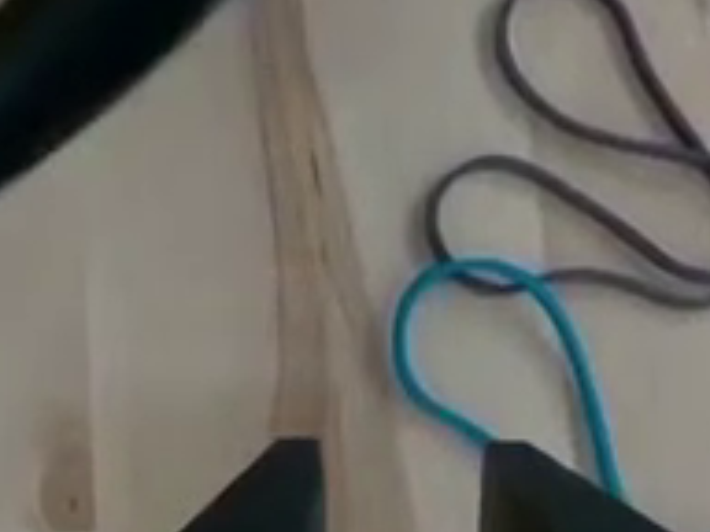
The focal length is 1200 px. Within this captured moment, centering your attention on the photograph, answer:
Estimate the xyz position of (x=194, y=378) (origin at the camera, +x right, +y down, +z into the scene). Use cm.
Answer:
(-2.9, 2.0, 21.4)

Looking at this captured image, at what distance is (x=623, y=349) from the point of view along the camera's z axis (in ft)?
0.77

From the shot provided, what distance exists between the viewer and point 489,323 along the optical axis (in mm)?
231

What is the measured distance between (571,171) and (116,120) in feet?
0.30

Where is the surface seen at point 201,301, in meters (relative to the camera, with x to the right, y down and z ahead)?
(-0.028, 0.006, 0.219)

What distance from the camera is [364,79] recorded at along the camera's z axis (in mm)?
241

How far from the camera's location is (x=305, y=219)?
0.23 metres

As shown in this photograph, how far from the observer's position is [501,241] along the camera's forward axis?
237mm

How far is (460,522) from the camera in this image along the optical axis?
0.22m

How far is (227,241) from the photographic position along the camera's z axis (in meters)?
0.22

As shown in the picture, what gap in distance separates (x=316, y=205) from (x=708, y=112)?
89 millimetres

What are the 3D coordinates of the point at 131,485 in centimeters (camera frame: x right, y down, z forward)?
(-3.9, 3.8, 20.5)

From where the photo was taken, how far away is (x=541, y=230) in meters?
0.24

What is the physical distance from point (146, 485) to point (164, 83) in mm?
76

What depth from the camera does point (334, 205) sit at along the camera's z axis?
231mm

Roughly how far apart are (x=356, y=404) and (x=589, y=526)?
0.445ft
